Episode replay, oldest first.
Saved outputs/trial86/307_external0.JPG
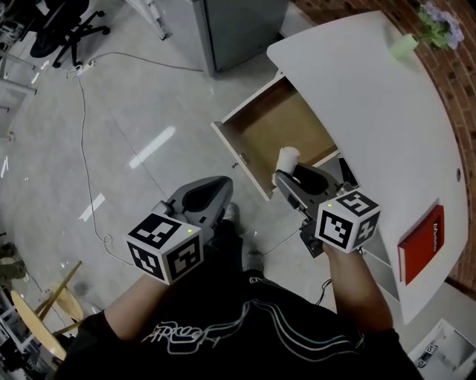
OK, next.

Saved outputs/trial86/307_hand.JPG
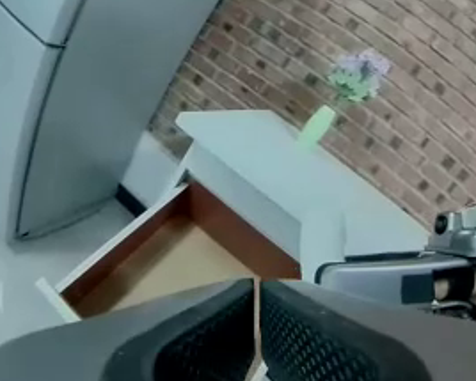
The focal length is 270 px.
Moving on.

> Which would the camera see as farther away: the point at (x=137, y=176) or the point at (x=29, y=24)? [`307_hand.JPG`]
the point at (x=137, y=176)
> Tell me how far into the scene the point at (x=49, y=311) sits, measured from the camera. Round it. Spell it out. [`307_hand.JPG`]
seventy-four centimetres
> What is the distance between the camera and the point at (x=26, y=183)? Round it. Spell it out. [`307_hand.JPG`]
sixty-eight centimetres
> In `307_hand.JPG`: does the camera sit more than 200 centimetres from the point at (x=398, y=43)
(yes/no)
no
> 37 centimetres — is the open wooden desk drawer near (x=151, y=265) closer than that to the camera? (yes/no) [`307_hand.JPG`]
no
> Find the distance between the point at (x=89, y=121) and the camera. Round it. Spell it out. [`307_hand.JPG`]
seventy-six centimetres
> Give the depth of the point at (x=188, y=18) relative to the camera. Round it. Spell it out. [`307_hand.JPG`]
seventy-seven centimetres
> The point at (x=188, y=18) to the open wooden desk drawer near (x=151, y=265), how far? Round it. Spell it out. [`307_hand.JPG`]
seventy-six centimetres
